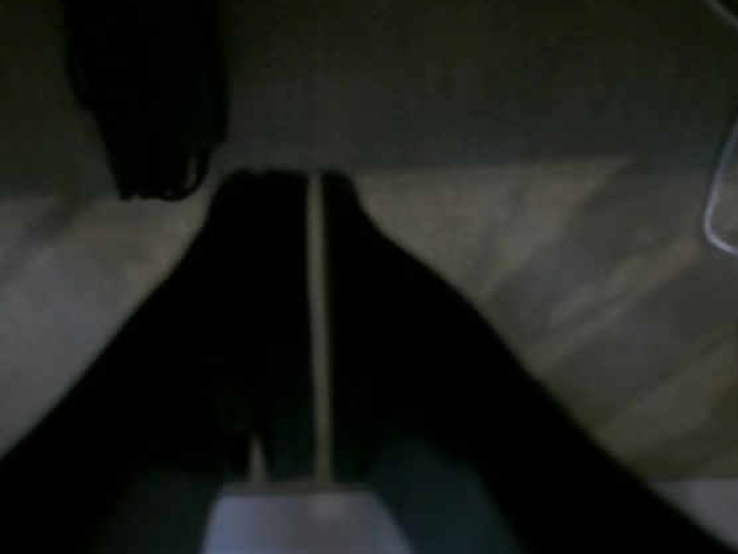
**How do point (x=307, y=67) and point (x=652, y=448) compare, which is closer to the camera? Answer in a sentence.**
Of point (x=652, y=448) and point (x=307, y=67), the one nearer the lens is point (x=307, y=67).

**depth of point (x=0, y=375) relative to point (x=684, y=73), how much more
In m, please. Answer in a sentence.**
Depth-wise, point (x=0, y=375) exceeds point (x=684, y=73) by 0.210 metres.

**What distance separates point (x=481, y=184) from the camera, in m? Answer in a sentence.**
The depth of point (x=481, y=184) is 0.759 metres.

